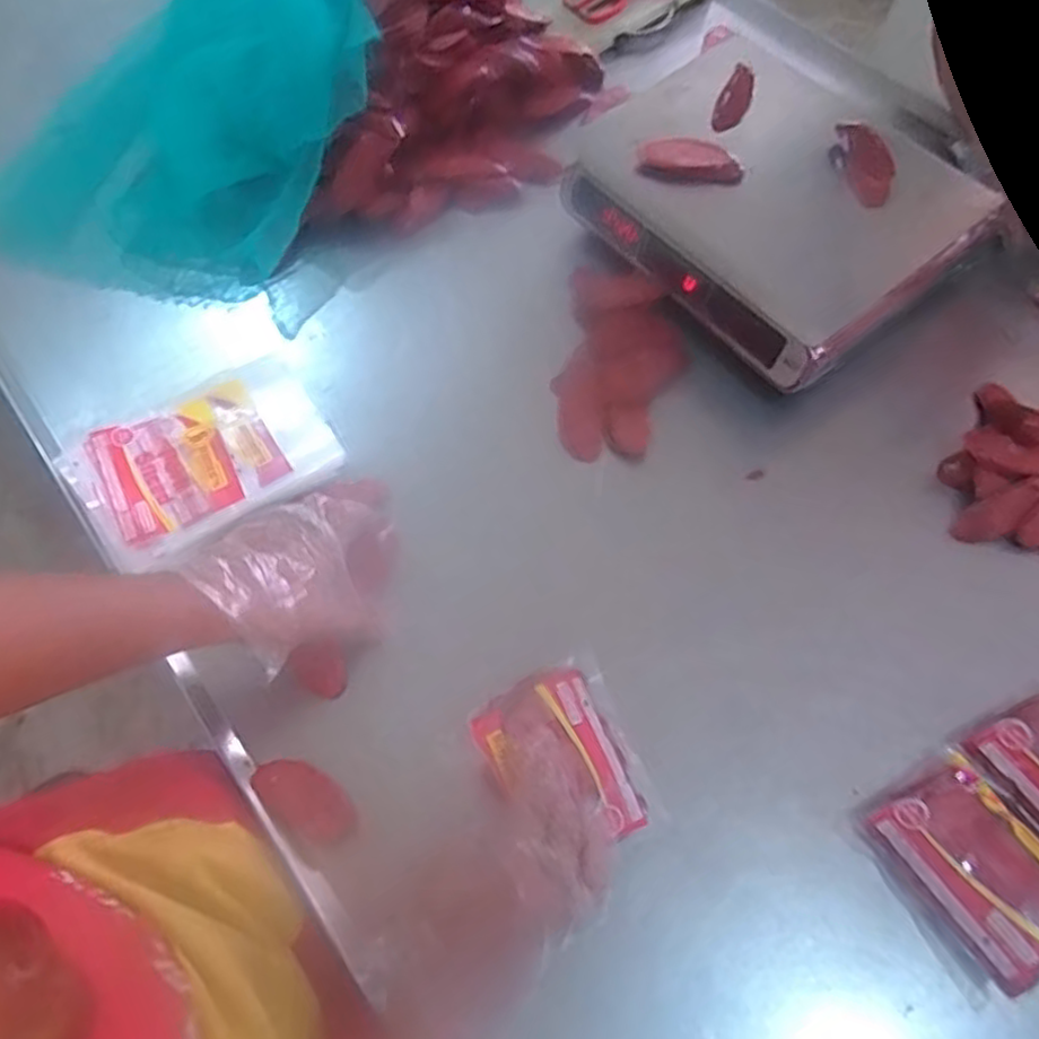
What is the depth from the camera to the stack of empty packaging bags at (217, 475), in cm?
71.4
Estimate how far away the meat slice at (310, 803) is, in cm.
59.1
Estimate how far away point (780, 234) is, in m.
0.715
